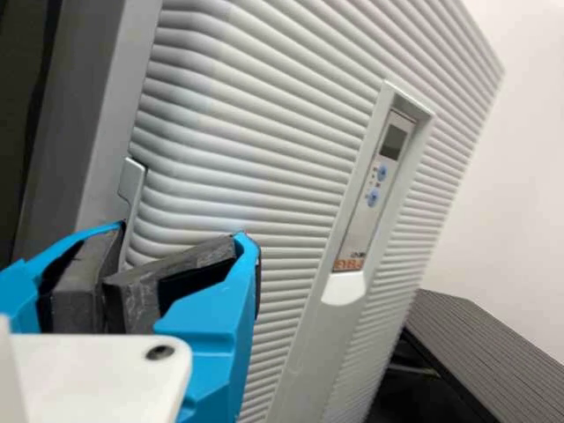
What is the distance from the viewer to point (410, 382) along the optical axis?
58.2cm

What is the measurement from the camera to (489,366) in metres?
0.413

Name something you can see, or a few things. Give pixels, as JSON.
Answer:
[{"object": "control panel", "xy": [374, 185]}, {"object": "incubator door", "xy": [256, 195]}, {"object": "small grey lip", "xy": [133, 181]}]

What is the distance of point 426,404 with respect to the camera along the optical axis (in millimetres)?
544

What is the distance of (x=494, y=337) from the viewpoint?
1.622ft

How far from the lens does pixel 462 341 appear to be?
0.456 meters

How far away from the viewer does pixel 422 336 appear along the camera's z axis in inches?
17.30
